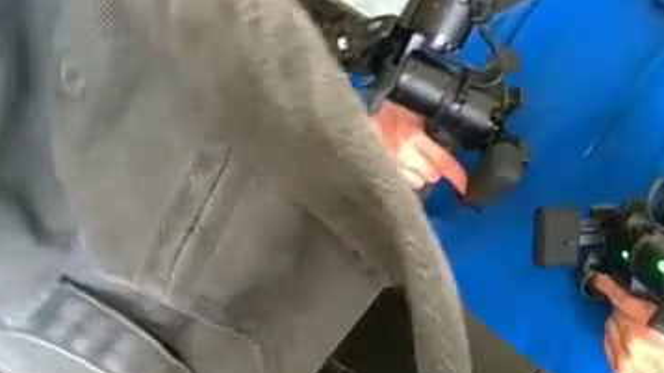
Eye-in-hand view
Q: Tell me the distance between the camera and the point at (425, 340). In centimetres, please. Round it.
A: 8 cm
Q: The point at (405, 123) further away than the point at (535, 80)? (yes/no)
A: no
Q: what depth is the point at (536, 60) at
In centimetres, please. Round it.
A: 87 cm
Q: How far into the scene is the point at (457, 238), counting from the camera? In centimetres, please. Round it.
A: 80 cm
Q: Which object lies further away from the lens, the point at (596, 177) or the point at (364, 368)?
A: the point at (596, 177)
